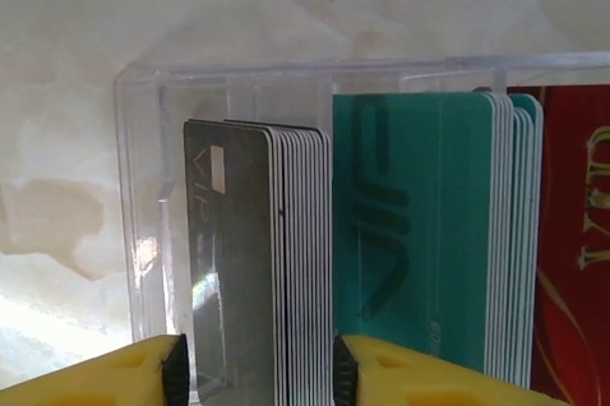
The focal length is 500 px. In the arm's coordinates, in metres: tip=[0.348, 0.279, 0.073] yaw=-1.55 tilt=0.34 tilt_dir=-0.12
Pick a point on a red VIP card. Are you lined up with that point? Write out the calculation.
Red VIP card: at (600, 312)
Spot straight below the gripper: (260, 345)
Offset right in the image ≈ 0.067 m
Offset up in the image ≈ 0.006 m
Image right, in the arm's axes = (cos(yaw), sin(yaw)) = (cos(-1.55), sin(-1.55)) = (0.021, -1.000)
Image up, in the arm's axes = (-sin(yaw), cos(yaw)) = (1.000, 0.021)
Move = offset right × image right + offset up × image up = 0.067 × (0.021, -1.000) + 0.006 × (1.000, 0.021) = (0.007, -0.067) m
Goal = tip + move = (0.348, 0.279) + (0.007, -0.067) = (0.355, 0.212) m
Distance to move = √(0.007² + (-0.067)²) = 0.067 m
Lined up (within 0.02 m)? 0.067 ≥ 0.02, so no
